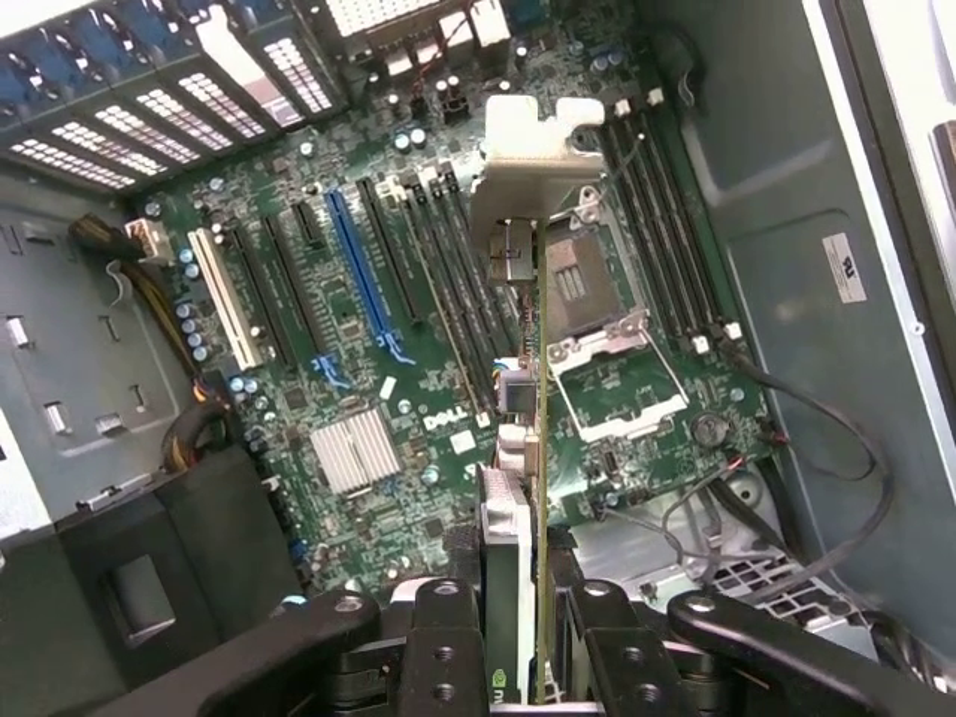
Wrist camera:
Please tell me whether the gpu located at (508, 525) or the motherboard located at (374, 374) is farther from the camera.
The motherboard
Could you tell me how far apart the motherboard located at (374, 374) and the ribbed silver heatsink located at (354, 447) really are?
4.6 cm
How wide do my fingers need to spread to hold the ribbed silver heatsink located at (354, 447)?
4.2 cm
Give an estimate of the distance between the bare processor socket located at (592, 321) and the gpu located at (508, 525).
23.8 cm
